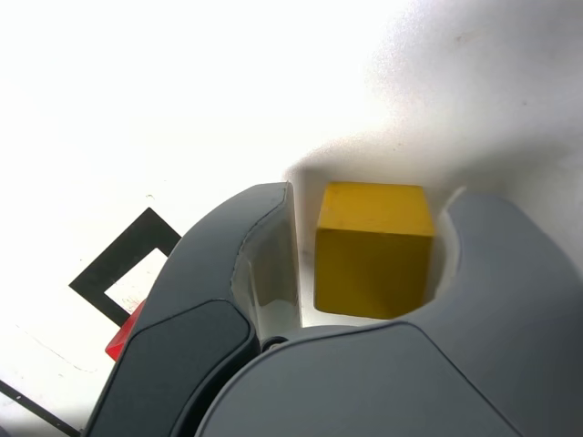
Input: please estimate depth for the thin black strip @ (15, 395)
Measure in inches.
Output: I'd say 12.7 inches.
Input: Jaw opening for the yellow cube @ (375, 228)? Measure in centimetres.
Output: I'd estimate 3.7 centimetres.
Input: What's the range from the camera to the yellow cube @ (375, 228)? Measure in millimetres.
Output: Estimated at 119 millimetres.
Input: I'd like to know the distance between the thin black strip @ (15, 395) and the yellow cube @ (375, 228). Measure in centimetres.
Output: I'd say 37.9 centimetres.
